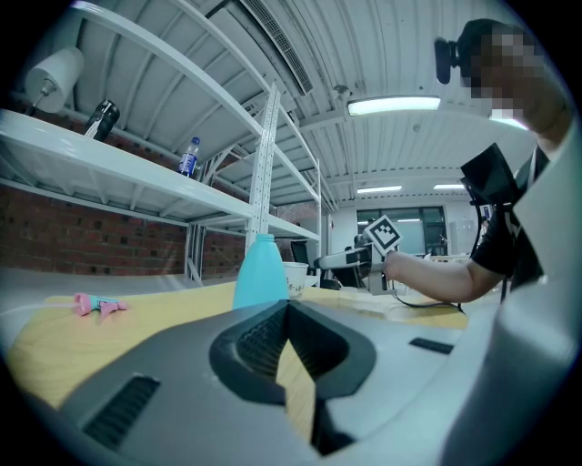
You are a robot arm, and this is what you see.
Give me the direct distance from the spot at column 266, row 164 to the spot at column 339, row 158. Answer in millimeters. Answer in JSON.
=> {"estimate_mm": 2734}
Give me the direct distance from the spot at column 275, row 156 to the cup at column 293, row 277. Answer in millimeters. Answer in JSON.
=> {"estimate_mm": 712}
Give me the direct distance from the spot at column 323, row 296 to the container at column 258, row 271. Answer in millimeters. Answer in JSON.
=> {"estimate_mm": 261}
Give me the direct distance from the spot at column 195, row 230 to the spot at column 360, row 117. Answer in millimeters. Answer in JSON.
=> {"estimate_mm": 2350}
Depth to the container at column 258, row 271, please. Answer in millimeters. Answer in JSON.
=> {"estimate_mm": 161}
Work out how far the cup at column 293, row 277 is from the camera's viewpoint. Answer in millimeters. Answer in JSON.
=> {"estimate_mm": 293}
ok so the spot at column 195, row 230 and the spot at column 266, row 164, which one is further away from the camera in this shot
Answer in JSON.
=> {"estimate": "spot at column 195, row 230"}
